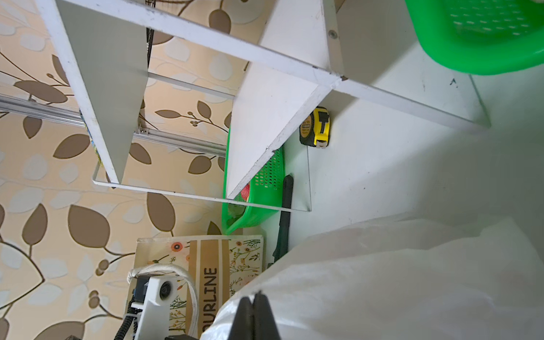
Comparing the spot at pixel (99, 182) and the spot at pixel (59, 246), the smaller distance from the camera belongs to the spot at pixel (99, 182).
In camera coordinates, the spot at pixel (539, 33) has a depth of 0.126 m.
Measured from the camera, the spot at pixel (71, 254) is 0.660 m away.
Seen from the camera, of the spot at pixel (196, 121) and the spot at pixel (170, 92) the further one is the spot at pixel (196, 121).
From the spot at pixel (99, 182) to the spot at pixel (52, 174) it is 0.582 m.
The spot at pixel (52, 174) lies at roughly 0.714 m from the camera.
